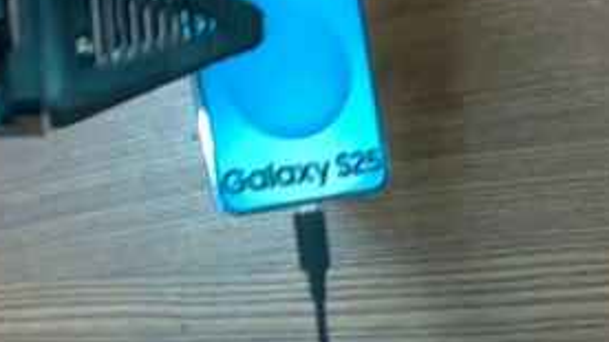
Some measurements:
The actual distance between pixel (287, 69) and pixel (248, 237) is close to 116 mm.
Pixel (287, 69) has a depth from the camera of 282 mm.
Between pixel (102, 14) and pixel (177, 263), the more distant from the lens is pixel (177, 263).
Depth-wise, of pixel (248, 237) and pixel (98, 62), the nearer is pixel (98, 62).
